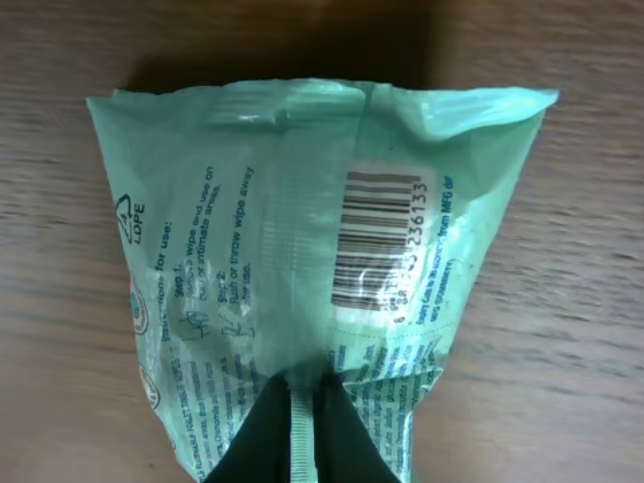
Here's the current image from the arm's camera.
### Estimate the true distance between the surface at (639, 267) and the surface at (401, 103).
The distance is about 71 millimeters.

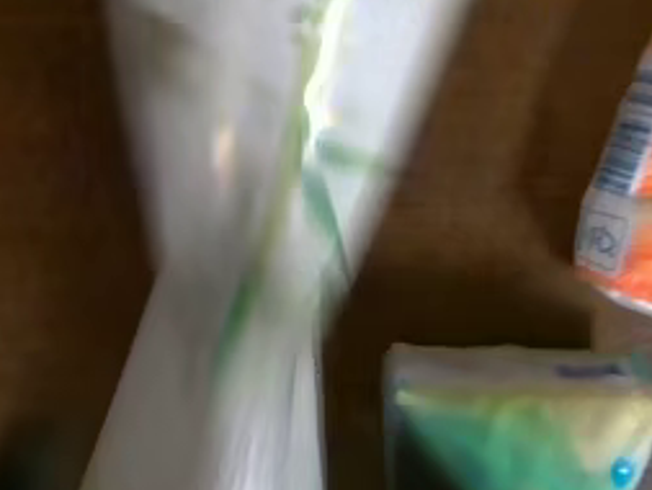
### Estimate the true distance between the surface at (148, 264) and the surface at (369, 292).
The distance is about 51 millimeters.

